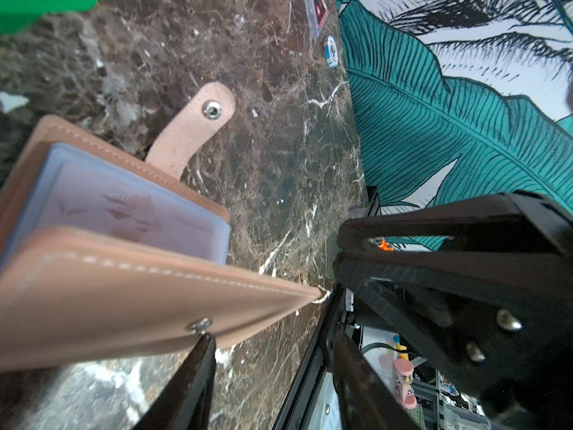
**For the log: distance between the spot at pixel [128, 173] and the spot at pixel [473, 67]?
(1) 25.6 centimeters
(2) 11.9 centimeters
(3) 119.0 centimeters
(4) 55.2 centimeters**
(4) 55.2 centimeters

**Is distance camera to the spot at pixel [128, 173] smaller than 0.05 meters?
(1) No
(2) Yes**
(1) No

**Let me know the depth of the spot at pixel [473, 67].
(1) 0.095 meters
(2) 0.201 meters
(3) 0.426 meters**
(3) 0.426 meters

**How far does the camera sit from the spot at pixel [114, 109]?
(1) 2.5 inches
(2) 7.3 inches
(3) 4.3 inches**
(3) 4.3 inches

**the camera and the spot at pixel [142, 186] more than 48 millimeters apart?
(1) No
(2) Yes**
(2) Yes

